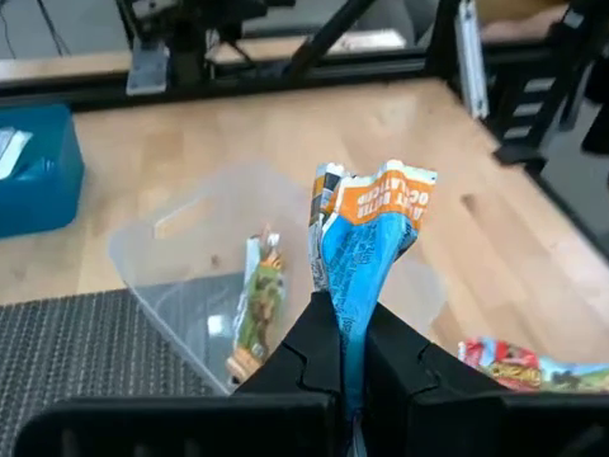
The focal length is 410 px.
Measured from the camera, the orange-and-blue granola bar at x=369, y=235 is 9.5 cm away.
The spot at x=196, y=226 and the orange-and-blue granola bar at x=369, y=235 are 26.7 cm apart.
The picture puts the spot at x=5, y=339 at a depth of 30.9 cm.
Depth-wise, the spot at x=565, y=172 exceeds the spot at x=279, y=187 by 104.3 cm.
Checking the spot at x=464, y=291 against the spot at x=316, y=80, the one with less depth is the spot at x=464, y=291.
